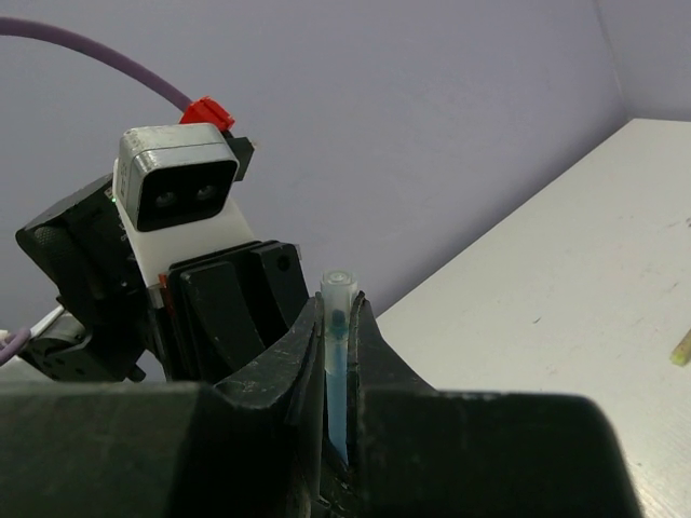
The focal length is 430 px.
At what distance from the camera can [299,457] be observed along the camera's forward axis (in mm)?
65

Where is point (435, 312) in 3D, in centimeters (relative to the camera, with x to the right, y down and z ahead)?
(12.4, 8.5, 64.9)

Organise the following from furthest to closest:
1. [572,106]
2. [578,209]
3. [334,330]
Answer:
[572,106] → [578,209] → [334,330]

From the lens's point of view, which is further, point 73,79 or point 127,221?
point 73,79

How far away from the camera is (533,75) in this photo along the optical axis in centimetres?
67.6

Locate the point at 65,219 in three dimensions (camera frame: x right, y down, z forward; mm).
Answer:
(-149, -19, 217)

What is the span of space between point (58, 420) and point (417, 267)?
2.351 feet

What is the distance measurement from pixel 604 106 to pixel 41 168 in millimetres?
867

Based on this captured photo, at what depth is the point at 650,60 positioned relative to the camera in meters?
0.639

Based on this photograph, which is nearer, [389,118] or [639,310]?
[639,310]

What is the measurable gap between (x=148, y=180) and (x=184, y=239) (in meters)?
0.040

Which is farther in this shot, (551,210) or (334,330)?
(551,210)

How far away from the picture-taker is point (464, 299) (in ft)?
2.072

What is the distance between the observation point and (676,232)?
0.499m

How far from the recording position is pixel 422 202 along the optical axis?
698 mm

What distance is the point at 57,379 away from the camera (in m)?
0.283

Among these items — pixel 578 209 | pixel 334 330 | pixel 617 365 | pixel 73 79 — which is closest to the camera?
pixel 334 330

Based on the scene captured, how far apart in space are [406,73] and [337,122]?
12.5 centimetres

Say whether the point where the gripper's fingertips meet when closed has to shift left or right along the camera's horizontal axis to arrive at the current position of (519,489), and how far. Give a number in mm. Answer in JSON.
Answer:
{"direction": "right", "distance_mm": 17}

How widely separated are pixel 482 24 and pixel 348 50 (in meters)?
0.210

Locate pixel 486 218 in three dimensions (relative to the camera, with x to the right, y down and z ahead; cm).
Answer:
(23.1, -6.7, 74.1)

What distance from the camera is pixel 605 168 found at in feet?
2.176

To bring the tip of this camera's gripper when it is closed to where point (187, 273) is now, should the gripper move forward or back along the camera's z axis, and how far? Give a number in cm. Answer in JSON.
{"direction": "forward", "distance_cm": 2.7}

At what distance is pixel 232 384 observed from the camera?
0.251ft

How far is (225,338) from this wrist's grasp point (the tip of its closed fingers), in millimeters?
58

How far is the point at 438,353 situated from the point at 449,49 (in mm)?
443

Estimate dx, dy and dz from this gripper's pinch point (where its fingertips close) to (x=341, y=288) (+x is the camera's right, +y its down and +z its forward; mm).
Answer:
(1, -8, -13)
